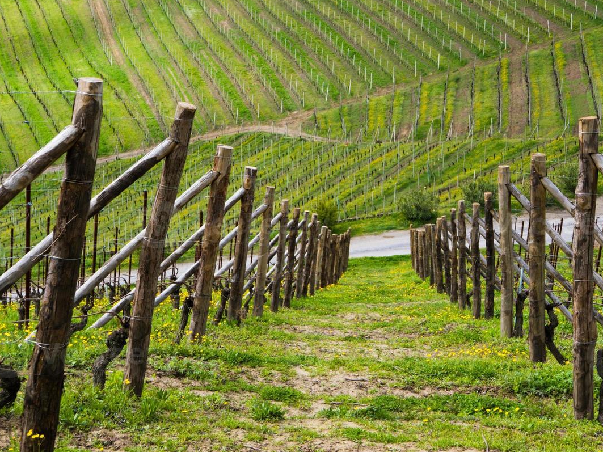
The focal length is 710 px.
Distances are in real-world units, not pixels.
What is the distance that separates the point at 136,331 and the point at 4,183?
2.86 m

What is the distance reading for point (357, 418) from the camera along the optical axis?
7.22 metres

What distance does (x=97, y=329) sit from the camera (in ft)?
33.0

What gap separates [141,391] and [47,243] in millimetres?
1950

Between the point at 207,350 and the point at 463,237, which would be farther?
the point at 463,237

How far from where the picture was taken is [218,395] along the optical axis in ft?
24.6

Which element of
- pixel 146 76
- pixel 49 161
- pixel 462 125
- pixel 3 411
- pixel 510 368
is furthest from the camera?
pixel 146 76

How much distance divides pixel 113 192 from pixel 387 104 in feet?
223

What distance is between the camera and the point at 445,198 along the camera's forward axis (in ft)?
160

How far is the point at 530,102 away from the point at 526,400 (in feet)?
210

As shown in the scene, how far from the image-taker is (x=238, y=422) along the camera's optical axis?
668 cm

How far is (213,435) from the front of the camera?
246 inches

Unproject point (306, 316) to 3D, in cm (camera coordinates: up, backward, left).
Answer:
(-202, -1590, -12)

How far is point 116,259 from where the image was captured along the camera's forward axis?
814cm

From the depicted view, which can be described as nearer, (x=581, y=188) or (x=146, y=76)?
(x=581, y=188)

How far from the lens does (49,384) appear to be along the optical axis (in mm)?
5174

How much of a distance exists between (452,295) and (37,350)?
540 inches

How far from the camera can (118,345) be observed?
276 inches

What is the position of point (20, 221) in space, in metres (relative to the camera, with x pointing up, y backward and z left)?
(0.25, -42.39, 16.26)

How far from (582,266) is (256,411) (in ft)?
11.8

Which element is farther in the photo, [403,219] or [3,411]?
[403,219]

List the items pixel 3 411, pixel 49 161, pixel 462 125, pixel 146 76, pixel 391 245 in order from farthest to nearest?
pixel 146 76 → pixel 462 125 → pixel 391 245 → pixel 3 411 → pixel 49 161

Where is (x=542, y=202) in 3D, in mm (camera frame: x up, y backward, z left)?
(307, -8933, -3086)
